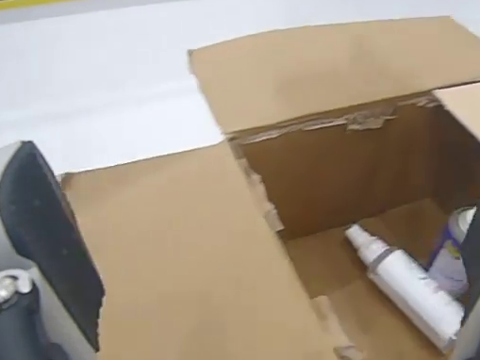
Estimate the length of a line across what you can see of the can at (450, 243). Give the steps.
Physical size ≈ 6.9 cm
Edges: (446, 291), (453, 213)
Size in pixels = √((453 − 446)² + (291 − 213)²) = 78 px
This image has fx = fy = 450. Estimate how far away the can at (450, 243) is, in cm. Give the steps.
Distance from the camera = focal length × physical size / size in pixels = 450 × 6.9 / 78 = 39.8 cm
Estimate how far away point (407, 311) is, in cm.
38.3
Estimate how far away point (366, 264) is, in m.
0.424
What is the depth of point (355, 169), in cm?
41.8
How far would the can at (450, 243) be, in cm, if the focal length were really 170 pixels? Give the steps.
Distance from the camera = focal length × physical size / size in pixels = 170 × 6.9 / 78 = 15.0 cm
